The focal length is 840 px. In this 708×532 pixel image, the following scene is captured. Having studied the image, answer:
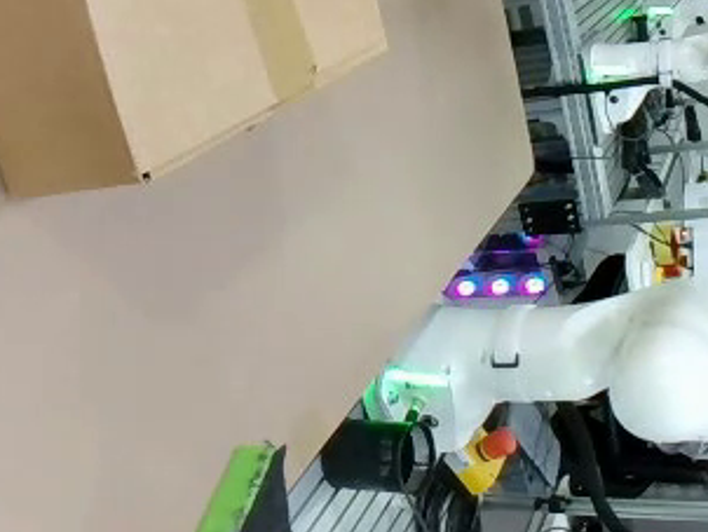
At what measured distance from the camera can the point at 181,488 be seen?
0.512 m

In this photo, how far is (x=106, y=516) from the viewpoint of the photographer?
45.9 cm

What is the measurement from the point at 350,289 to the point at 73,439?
313 mm

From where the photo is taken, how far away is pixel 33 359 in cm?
43.8

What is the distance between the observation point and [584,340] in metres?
0.934

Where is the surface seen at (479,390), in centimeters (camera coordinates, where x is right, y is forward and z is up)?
(14.8, 98.9, -14.8)

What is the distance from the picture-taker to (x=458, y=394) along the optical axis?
0.989 m

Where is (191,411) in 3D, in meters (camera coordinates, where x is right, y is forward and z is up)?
(-0.106, 0.533, -0.092)

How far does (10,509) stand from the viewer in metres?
0.403

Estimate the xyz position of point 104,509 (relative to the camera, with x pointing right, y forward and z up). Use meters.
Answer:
(-0.145, 0.457, -0.137)

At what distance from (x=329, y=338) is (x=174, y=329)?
0.173 metres

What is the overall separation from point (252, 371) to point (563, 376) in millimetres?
472

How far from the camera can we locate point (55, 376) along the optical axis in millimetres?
447

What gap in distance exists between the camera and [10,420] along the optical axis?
41.6 centimetres

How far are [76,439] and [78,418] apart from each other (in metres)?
0.012

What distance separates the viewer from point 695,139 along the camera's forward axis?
8.359 ft
